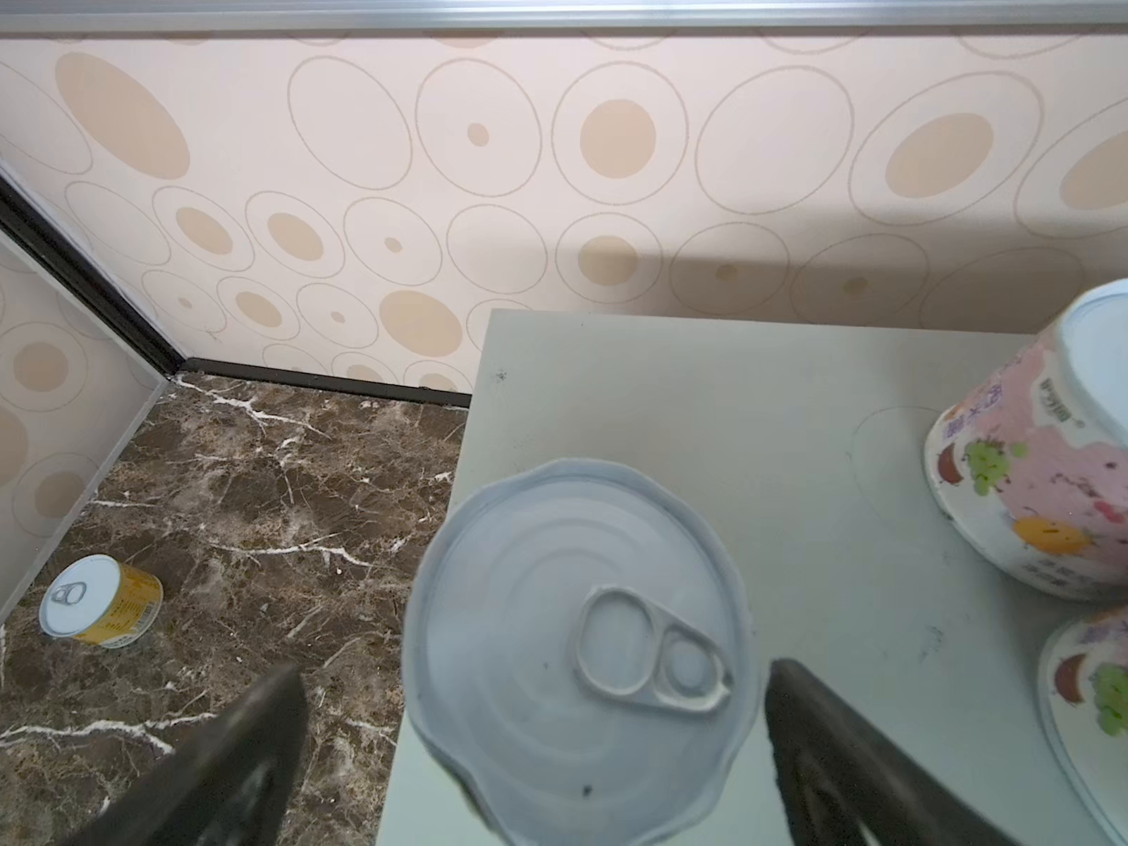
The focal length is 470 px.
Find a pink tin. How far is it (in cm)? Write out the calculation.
Position in the image: (1068, 474)
Endpoints: (1068, 307), (1068, 597)
Apparent size = 597 - 307 = 290 px
True size ≈ 8.7 cm
Distance from the camera = focal length * true size / apparent size = 470 * 8.7 / 290 = 14.1 cm
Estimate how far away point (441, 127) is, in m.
0.387
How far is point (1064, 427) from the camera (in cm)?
13.1
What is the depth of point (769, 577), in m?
0.163
